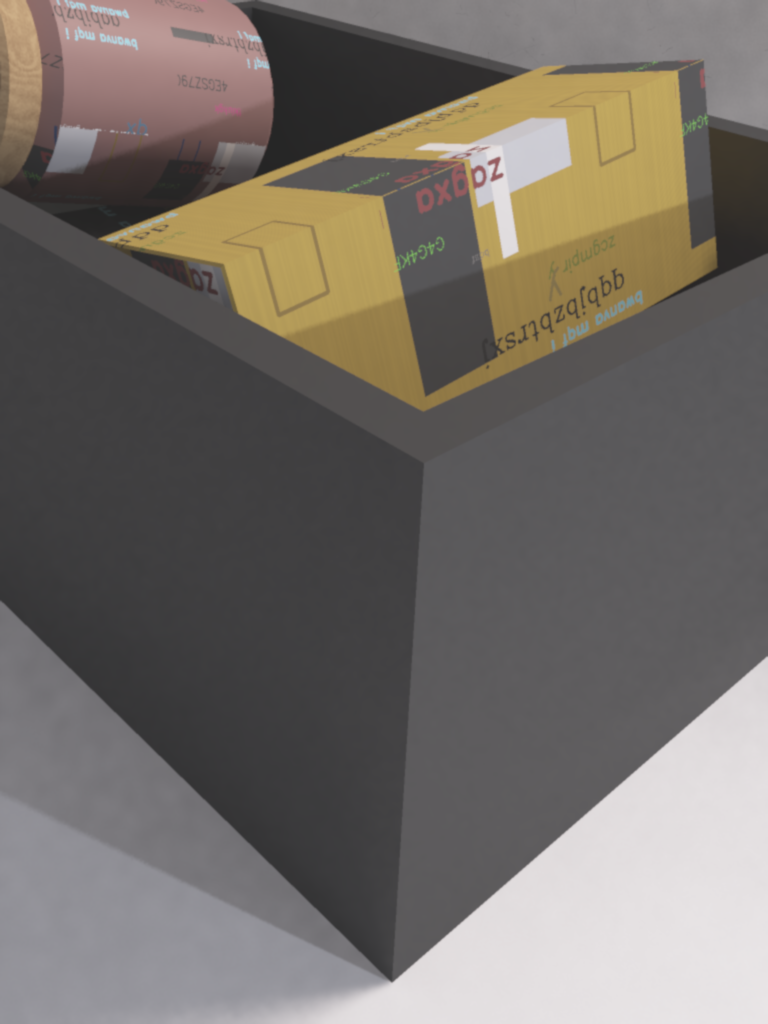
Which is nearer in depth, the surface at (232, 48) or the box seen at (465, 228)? the box seen at (465, 228)
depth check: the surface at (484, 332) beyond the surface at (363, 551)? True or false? true
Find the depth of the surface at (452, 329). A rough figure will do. 13 inches
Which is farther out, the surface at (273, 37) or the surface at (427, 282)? the surface at (273, 37)
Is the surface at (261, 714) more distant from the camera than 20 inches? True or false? false
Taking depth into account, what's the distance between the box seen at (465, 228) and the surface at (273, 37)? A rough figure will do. 12 inches
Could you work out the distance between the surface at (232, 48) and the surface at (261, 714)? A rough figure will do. 10 inches
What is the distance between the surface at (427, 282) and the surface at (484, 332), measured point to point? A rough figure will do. 1 inch
